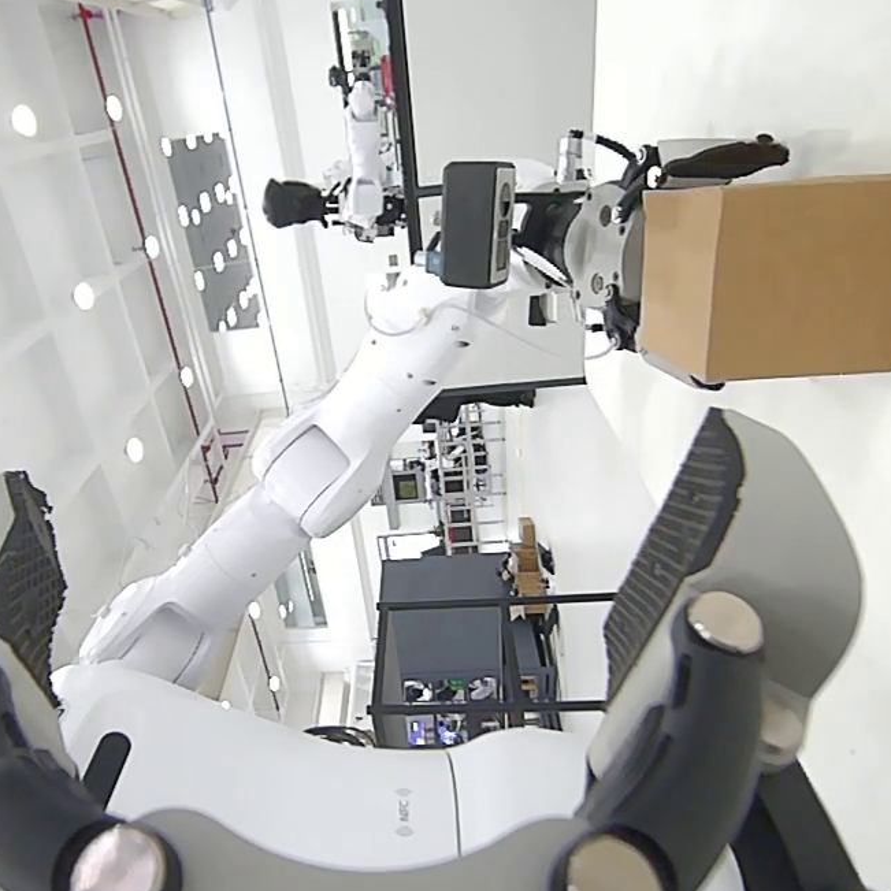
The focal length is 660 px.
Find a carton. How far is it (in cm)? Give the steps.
Pixel: (787, 273)
Endpoints: (778, 180), (789, 378)
Size in the image = sqrt((789 - 778)^2 + (378 - 180)^2) = 198 px
Actual size: about 8.4 cm
Depth = focal length * actual size / size in the image = 660 * 8.4 / 198 = 28.0 cm
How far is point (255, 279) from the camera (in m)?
7.113
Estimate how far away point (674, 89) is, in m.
0.489
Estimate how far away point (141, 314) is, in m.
6.760
